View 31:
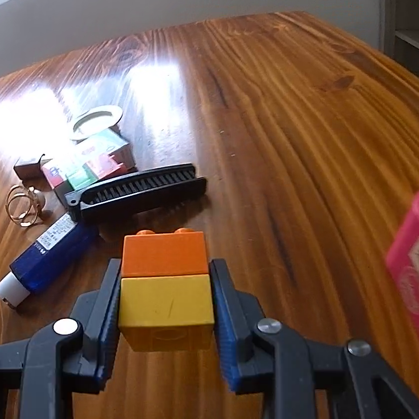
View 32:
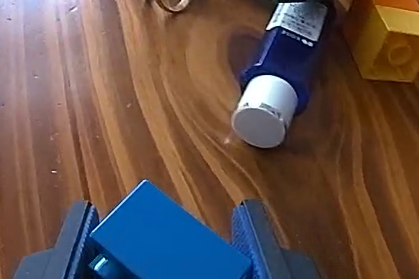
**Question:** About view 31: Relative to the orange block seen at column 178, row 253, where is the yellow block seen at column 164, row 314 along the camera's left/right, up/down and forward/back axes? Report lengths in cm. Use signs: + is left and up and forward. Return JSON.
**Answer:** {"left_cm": 0.5, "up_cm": -1.8, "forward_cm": -1.5}

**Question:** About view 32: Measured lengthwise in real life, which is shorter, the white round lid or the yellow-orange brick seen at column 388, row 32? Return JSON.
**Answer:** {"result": "white round lid"}

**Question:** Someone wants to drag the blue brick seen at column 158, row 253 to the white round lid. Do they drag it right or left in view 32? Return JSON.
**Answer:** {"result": "right"}

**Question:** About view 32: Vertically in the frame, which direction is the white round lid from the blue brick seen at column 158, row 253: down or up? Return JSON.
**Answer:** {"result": "up"}

